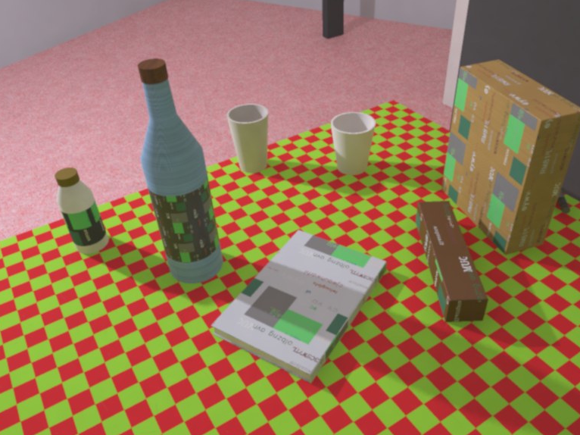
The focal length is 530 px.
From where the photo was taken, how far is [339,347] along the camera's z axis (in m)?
0.635

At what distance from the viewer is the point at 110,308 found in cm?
70.5

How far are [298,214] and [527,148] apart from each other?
0.348 meters

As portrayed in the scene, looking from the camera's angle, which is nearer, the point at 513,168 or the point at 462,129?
the point at 513,168

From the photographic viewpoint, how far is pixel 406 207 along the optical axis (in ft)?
2.755

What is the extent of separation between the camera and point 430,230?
73.3 centimetres

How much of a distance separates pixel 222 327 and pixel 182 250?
0.387 feet

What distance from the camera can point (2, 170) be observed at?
7.603 ft

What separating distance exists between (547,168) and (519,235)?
107 millimetres

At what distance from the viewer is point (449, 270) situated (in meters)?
0.669

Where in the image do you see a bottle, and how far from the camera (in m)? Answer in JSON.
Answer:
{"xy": [178, 183], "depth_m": 0.630}

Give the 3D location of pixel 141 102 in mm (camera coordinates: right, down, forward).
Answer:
(-780, -601, 2769)

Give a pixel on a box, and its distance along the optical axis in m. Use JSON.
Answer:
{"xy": [450, 263], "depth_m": 0.680}

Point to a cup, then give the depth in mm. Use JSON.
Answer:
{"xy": [250, 136], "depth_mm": 885}

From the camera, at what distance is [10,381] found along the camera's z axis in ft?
2.045

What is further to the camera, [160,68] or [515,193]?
[515,193]

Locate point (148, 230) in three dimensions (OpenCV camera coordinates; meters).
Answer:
(-0.222, 0.021, 0.829)

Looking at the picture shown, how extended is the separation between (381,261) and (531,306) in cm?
19.7

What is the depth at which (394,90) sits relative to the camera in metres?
2.724

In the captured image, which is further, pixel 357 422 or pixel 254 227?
pixel 254 227
